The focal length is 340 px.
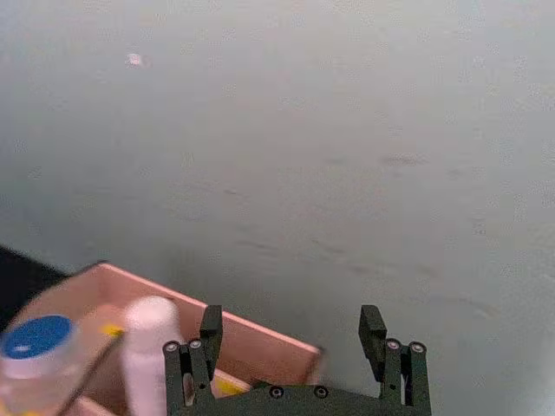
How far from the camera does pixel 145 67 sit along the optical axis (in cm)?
39.2

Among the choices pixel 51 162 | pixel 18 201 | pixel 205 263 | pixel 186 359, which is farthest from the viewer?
pixel 18 201

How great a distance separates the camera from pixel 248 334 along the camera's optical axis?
0.32 meters

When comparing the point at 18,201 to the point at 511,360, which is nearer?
the point at 511,360

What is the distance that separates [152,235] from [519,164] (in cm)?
43.2

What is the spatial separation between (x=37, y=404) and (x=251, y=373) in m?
0.18

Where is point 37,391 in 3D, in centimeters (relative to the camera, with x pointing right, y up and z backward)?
(-20.4, -15.8, -29.1)

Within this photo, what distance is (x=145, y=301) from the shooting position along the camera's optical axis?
0.838ft

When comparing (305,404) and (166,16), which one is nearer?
(305,404)

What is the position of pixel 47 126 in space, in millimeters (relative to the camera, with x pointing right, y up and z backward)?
(-339, 123, -504)

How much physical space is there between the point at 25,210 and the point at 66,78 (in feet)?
0.95

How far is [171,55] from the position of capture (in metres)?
0.37

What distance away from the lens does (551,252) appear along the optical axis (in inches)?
10.96

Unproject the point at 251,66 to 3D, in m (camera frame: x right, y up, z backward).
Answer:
(-0.023, 0.141, -0.337)

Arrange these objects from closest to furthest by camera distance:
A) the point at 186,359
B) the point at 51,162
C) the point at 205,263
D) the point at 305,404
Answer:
1. the point at 305,404
2. the point at 186,359
3. the point at 205,263
4. the point at 51,162

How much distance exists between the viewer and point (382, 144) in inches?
12.13

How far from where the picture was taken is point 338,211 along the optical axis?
1.143 feet

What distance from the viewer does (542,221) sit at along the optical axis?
0.27m

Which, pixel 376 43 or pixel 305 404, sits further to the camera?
pixel 376 43

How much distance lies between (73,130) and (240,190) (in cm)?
27.9

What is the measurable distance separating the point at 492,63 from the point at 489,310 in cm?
21.6

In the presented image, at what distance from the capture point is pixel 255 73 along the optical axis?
33.8 centimetres

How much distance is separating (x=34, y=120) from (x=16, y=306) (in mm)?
289
